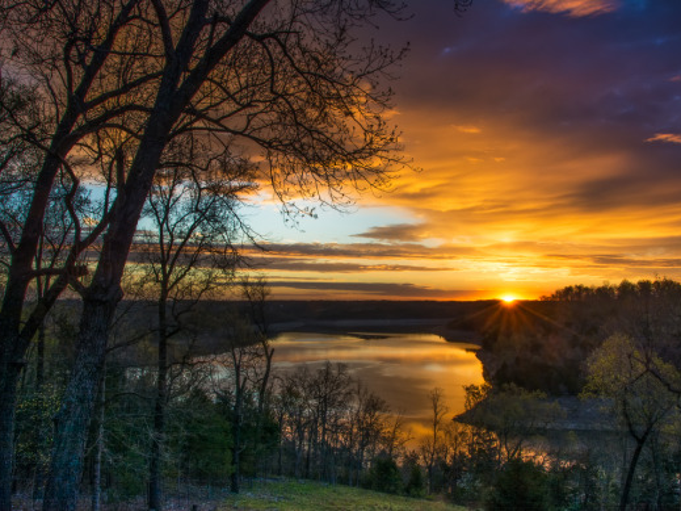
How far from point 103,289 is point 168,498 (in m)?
17.5

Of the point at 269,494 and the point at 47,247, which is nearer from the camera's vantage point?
the point at 47,247

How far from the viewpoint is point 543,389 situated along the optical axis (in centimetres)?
5482

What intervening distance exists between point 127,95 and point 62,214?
492 cm

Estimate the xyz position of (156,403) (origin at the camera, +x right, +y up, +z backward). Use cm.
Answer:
(-470, -380, -1174)

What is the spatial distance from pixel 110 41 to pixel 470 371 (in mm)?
75736

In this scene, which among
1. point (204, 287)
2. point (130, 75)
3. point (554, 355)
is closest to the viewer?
point (130, 75)

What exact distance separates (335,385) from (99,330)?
95.7 ft

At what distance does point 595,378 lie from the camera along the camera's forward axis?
20603 millimetres

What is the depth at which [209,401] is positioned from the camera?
70.2 ft

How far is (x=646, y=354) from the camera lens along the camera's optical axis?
16777 mm

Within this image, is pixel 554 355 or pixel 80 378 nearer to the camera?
pixel 80 378

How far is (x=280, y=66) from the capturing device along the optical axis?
4.55 m

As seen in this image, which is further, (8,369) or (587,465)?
(587,465)

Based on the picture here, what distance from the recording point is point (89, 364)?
394cm

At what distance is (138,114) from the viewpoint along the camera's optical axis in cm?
584

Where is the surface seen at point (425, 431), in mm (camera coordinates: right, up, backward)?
(7778, -16024, -41681)

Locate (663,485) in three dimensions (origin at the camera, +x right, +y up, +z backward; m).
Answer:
(14.39, -10.23, -20.34)

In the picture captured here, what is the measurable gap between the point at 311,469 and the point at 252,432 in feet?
48.5

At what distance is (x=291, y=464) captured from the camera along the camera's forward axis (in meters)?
38.3

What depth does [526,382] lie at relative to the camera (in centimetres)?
5624

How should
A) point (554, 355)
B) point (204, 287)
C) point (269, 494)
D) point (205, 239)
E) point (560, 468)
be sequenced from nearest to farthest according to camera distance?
1. point (205, 239)
2. point (204, 287)
3. point (269, 494)
4. point (560, 468)
5. point (554, 355)

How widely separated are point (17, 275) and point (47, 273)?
1.22 meters
